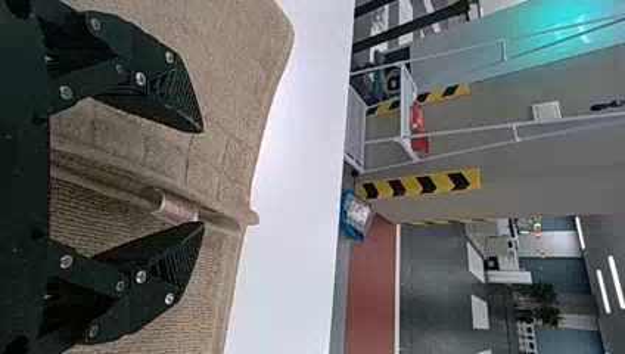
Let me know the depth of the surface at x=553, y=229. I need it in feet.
Approx. 37.0 feet
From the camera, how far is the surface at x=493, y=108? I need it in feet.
Approx. 6.3 feet
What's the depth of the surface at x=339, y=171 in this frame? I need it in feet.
Approx. 1.3 feet
